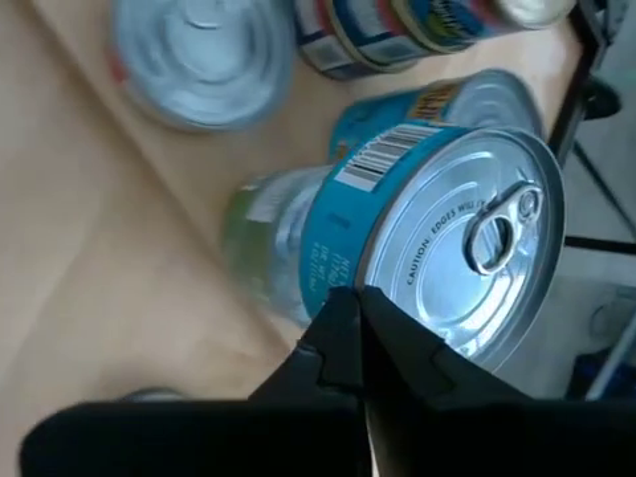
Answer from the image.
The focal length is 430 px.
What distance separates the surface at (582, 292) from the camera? about 2627 mm
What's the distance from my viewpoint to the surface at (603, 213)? about 2264 mm
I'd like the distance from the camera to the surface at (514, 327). about 145 mm
